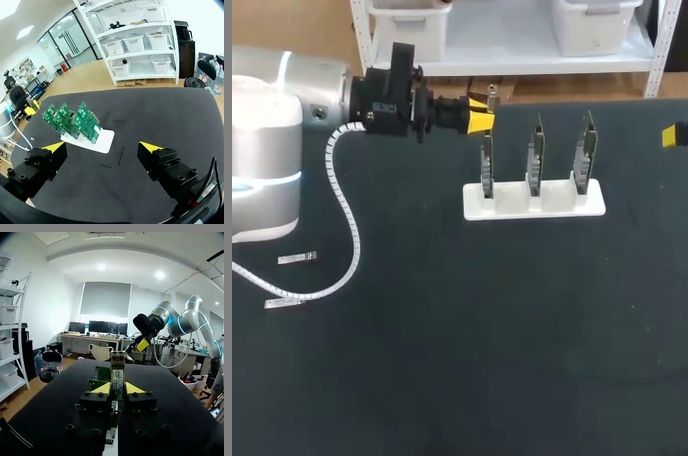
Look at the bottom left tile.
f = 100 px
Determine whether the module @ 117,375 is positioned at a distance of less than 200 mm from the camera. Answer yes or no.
yes

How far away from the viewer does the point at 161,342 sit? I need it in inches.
98.9 in

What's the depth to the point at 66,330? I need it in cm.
304.9 cm

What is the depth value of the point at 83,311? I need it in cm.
314.2 cm

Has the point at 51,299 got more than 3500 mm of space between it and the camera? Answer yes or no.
no

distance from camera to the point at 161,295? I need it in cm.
274.1 cm

